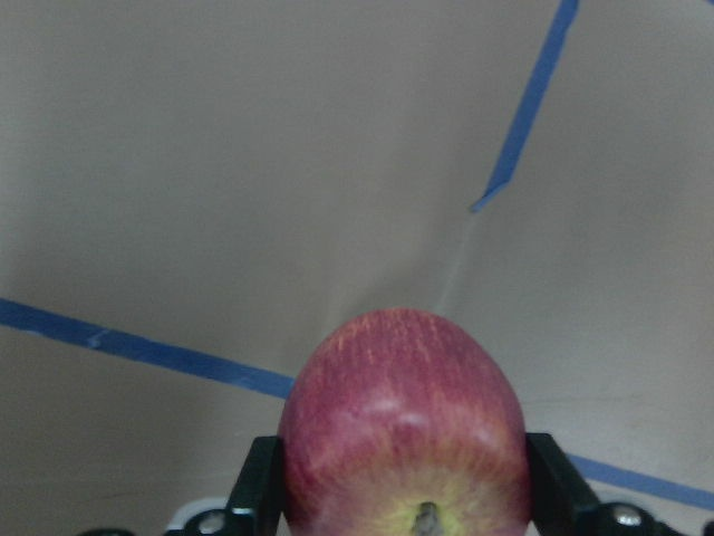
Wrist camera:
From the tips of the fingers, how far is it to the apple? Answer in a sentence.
The gap from the gripper tips to the apple is around 0.034 metres.
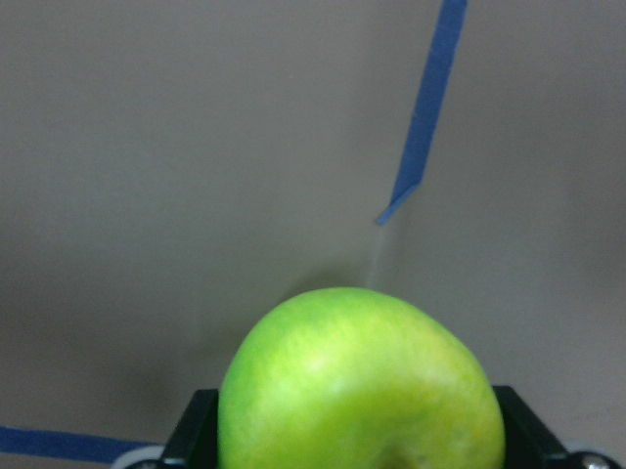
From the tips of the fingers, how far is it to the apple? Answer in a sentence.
The gap from the gripper tips to the apple is around 0.055 metres.
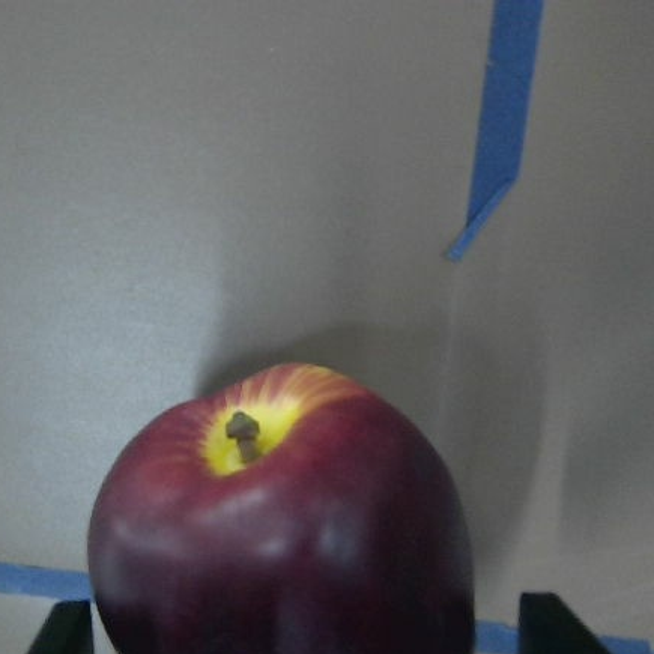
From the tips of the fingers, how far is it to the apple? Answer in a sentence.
The gap from the gripper tips to the apple is around 0.051 metres.
